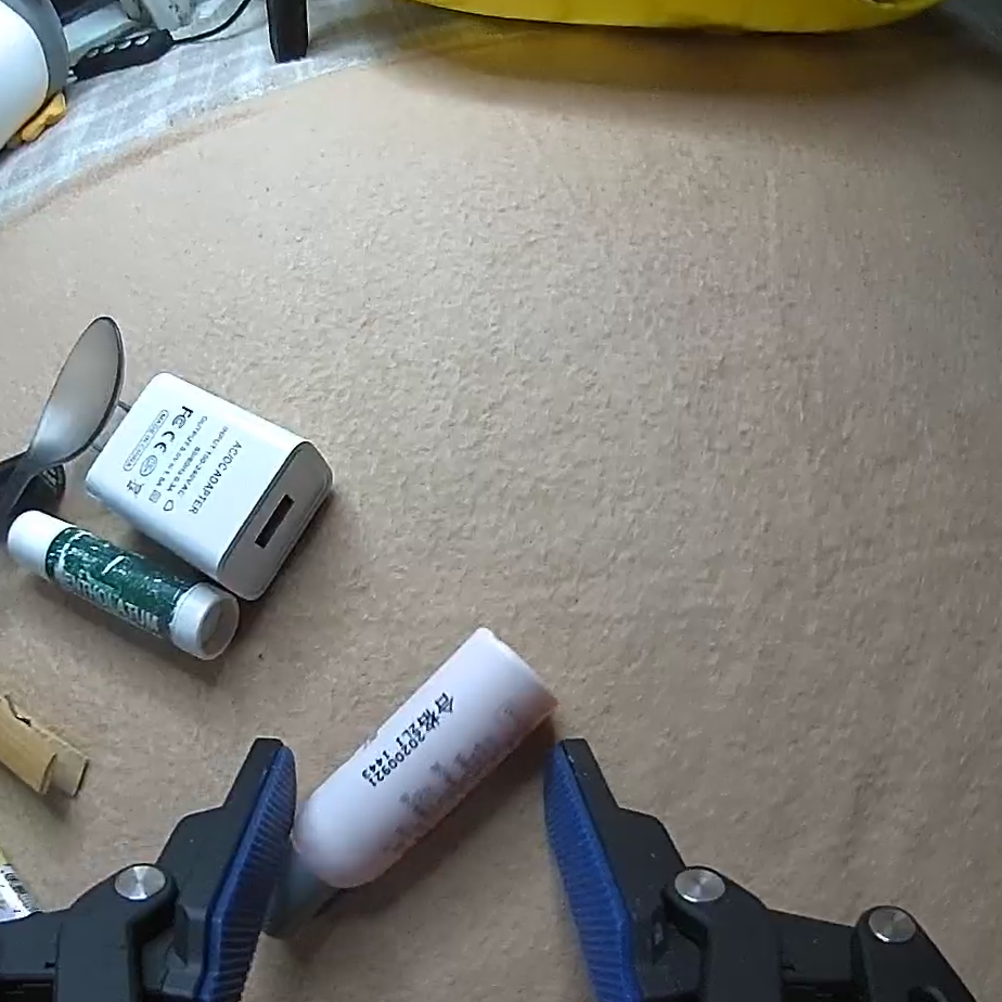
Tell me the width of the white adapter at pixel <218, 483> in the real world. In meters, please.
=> 0.035
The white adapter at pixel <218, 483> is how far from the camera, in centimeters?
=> 13.8
